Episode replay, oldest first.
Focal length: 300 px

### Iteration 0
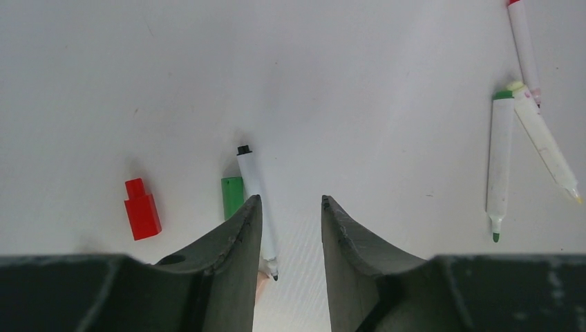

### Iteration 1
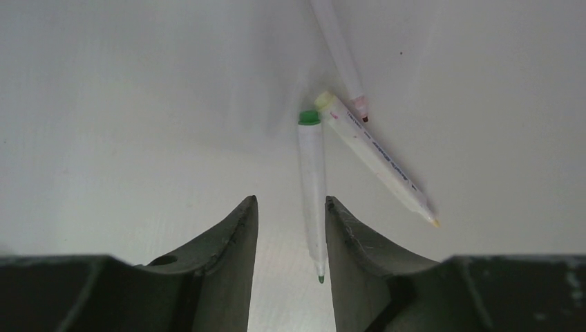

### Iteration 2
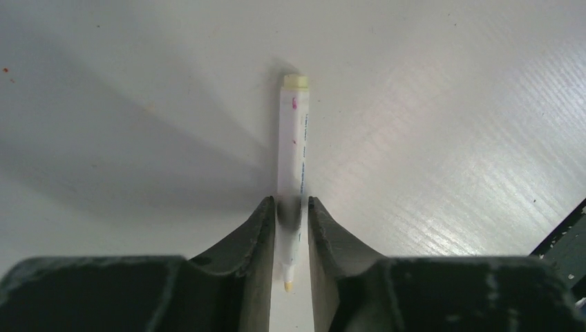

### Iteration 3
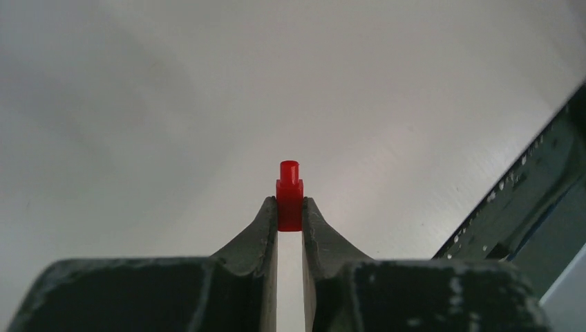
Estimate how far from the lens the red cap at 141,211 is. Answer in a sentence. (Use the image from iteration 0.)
I'd say 16.5 cm.
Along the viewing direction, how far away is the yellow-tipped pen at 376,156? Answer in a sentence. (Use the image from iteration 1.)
The yellow-tipped pen at 376,156 sits about 16.9 cm away.
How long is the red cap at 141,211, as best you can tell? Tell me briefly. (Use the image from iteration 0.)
Maybe 3.4 cm.
